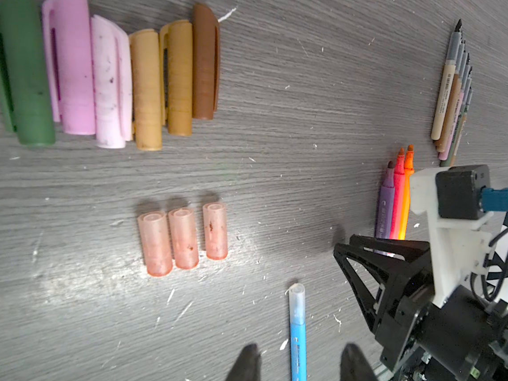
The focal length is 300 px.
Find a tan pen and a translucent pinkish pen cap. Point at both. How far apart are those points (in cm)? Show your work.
Tan pen: pixel (177, 34), depth ≈ 15.8 cm
Translucent pinkish pen cap: pixel (150, 221), depth ≈ 17.4 cm
Difference across the image ≈ 9.7 cm
Depth difference = 17.4 - 15.8 = 1.6 cm
Distance = sqrt(difference across the image^2 + depth difference^2) = sqrt(9.7^2 + 1.6^2) = 9.8 cm
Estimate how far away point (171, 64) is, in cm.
16.2
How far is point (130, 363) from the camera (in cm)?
20.2
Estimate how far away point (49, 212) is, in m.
0.153
